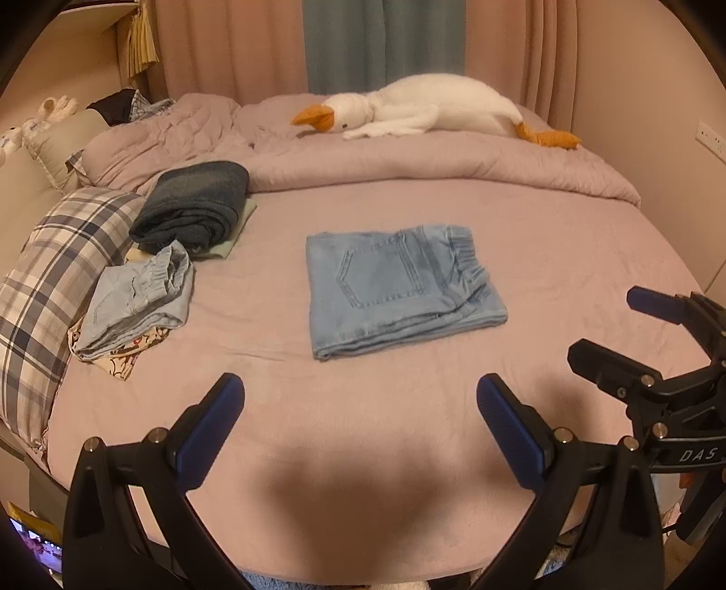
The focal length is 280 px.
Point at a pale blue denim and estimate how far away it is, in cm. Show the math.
Position in the image: (419, 283)
Edges: (310, 298), (488, 273)
Size in the image = √((488 − 310)² + (298 − 273)²) = 180 px
Real size ≈ 22.7 cm
Distance from the camera = focal length × real size / size in the image = 280 × 22.7 / 180 = 35.3 cm
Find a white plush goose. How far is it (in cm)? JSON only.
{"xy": [419, 103], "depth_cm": 62.6}
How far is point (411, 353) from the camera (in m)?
0.30
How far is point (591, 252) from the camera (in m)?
0.40
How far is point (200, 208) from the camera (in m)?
0.38
